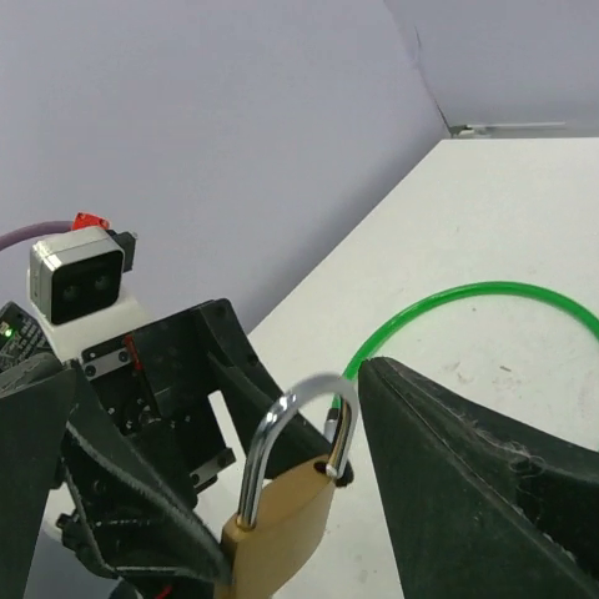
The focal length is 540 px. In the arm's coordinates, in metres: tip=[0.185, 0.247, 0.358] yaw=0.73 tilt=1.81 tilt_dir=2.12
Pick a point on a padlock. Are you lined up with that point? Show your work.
Padlock: pixel (272, 533)
Going straight down, the gripper lands: below the image
Offset right in the image ≈ -0.041 m
Offset up in the image ≈ 0.015 m
Image right, in the arm's axes = (cos(yaw), sin(yaw)) = (cos(0.73), sin(0.73)) = (0.745, 0.667)
Image up, in the arm's axes = (-sin(yaw), cos(yaw)) = (-0.667, 0.745)
Move = offset right · image right + offset up · image up = -0.041 · (0.745, 0.667) + 0.015 · (-0.667, 0.745) = (-0.041, -0.016) m
Target = tip + move = (0.185, 0.247) + (-0.041, -0.016) = (0.144, 0.231) m
Distance to move = √((-0.041)² + (-0.016)²) = 0.044 m
Lined up (within 0.02 m)? 0.044 ≥ 0.02, so no
